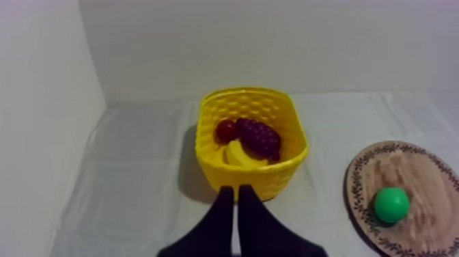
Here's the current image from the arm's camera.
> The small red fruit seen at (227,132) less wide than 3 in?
yes
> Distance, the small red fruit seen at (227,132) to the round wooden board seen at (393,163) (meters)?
roughly 0.39 m
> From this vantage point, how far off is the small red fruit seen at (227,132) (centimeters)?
Depth: 58 cm.
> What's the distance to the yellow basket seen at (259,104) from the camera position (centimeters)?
59 cm, roughly.
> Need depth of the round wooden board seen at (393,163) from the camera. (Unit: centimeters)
That's 52 cm.
